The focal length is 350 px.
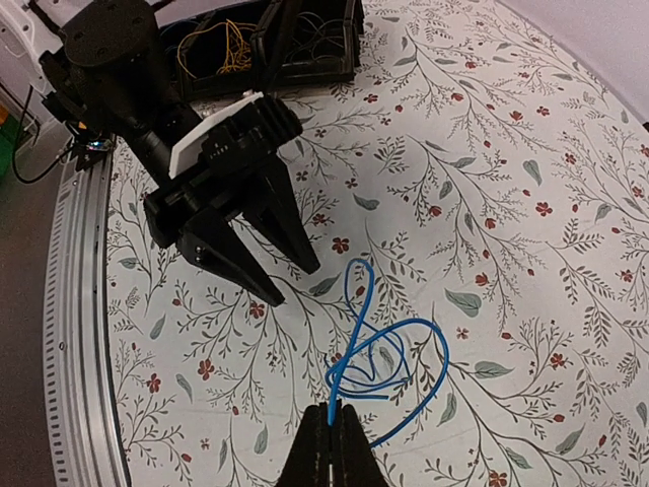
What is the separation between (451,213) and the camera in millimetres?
305

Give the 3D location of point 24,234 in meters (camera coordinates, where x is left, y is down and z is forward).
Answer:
(0.531, -0.011, 0.449)

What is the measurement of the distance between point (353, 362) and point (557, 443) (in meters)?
0.18

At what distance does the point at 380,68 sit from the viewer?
0.42 m

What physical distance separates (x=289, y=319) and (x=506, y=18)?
559 mm

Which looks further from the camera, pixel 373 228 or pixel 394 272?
pixel 373 228

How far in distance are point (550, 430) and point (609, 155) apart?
0.30 m

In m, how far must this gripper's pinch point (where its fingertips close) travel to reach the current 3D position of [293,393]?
0.19

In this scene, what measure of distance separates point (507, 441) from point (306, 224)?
262 mm

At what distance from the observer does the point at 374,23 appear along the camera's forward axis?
47.6cm

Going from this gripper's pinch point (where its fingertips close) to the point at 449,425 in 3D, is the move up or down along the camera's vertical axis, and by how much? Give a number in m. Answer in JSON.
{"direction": "down", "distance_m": 0.089}

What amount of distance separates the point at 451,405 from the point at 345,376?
0.09 m

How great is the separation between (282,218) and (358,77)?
28.4cm

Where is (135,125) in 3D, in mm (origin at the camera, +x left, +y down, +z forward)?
(131, -79, 204)

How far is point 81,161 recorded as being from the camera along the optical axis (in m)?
0.47

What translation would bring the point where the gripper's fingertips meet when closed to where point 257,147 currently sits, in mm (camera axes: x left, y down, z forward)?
(30, -92, 47)

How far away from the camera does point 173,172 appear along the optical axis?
19.4cm

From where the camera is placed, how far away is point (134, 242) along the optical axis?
0.37 metres

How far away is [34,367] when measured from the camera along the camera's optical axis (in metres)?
0.32

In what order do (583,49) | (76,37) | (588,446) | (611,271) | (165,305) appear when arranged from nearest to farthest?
(76,37)
(588,446)
(611,271)
(165,305)
(583,49)

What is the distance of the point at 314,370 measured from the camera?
269 millimetres

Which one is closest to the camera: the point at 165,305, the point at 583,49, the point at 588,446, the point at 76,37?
the point at 76,37

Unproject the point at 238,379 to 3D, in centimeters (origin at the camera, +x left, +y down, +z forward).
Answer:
(7.5, 12.0, 27.7)

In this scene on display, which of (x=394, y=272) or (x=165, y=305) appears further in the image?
(x=165, y=305)

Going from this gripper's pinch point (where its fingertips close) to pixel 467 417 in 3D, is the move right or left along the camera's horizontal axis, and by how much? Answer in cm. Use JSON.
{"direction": "right", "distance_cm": 10.7}

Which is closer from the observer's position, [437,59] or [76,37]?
[76,37]

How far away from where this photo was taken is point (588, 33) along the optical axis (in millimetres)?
340
